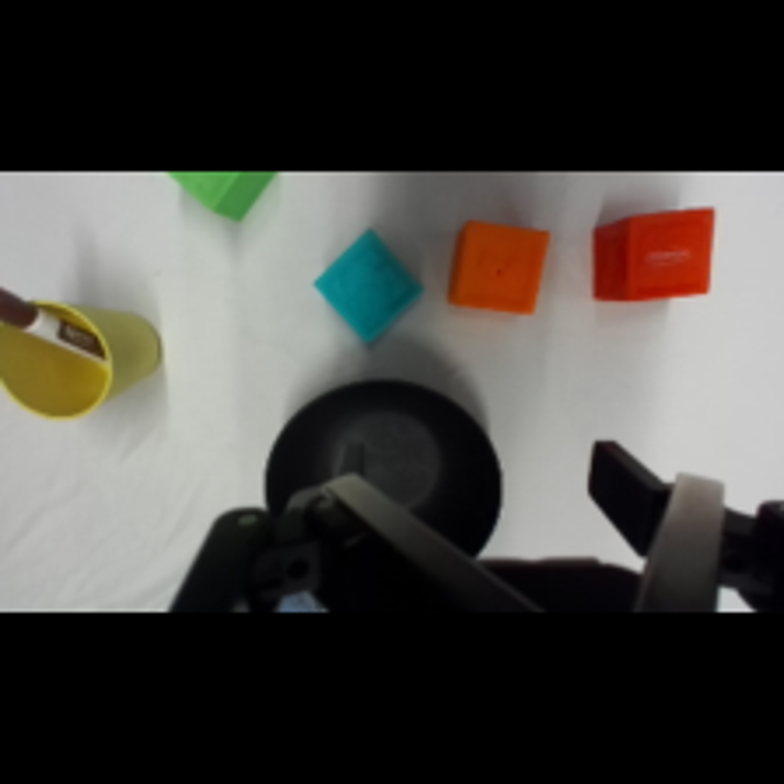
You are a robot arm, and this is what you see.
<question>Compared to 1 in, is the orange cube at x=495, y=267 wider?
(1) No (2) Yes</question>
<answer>2</answer>
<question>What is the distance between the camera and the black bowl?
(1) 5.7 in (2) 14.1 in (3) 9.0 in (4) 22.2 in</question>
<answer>2</answer>
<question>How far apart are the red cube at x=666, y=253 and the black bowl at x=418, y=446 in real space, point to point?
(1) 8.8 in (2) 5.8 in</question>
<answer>1</answer>
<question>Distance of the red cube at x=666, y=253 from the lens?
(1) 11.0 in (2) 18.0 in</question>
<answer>1</answer>
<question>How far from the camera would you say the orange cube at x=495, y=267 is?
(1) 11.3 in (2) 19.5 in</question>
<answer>1</answer>
